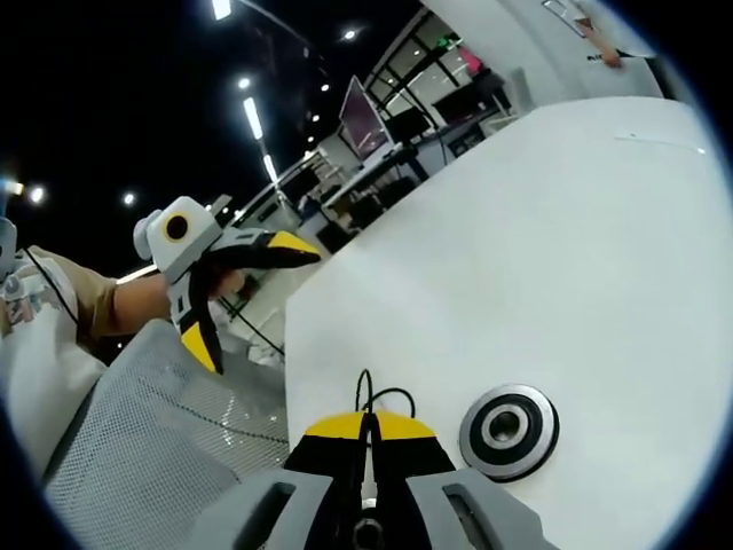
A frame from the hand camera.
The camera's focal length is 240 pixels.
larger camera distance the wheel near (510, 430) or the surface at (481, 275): The surface at (481, 275).
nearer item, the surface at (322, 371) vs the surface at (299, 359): The surface at (322, 371).
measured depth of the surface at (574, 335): 4 in.
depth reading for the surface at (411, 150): 23 in.
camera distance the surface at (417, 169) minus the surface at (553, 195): 19 in.
